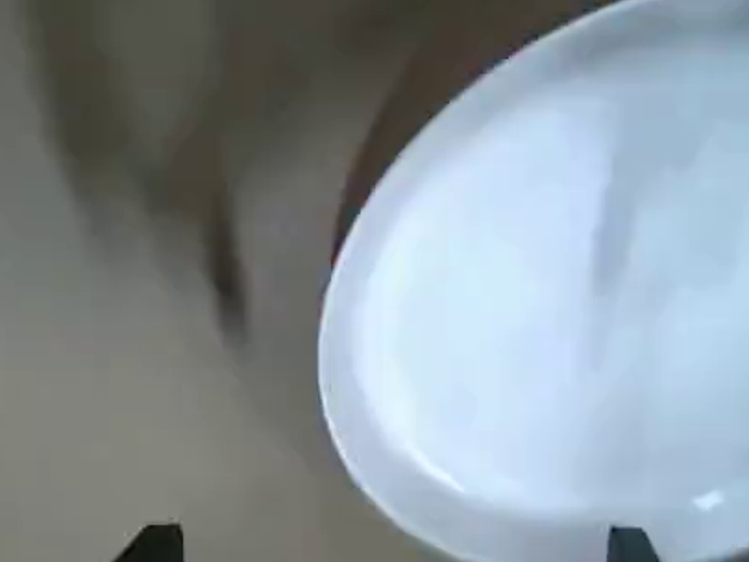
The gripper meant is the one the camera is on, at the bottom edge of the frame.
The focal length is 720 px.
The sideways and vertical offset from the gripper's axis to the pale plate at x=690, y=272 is 8 centimetres right and 5 centimetres up.
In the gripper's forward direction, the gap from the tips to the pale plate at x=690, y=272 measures 5 centimetres.
